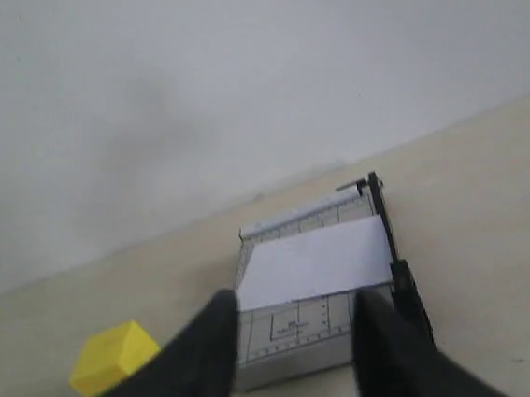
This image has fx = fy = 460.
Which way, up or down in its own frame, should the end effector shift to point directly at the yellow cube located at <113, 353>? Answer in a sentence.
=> To aim directly at the yellow cube located at <113, 353>, the end effector must shift, in its own frame, down.
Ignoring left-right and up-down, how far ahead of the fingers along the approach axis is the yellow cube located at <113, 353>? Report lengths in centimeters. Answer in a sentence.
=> The gripper's remaining advance to be level with the yellow cube located at <113, 353> is 29.5 cm.
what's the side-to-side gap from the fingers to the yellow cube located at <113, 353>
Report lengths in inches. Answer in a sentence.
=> The side offset from the fingertips to the yellow cube located at <113, 353> works out to 7.3 in left.
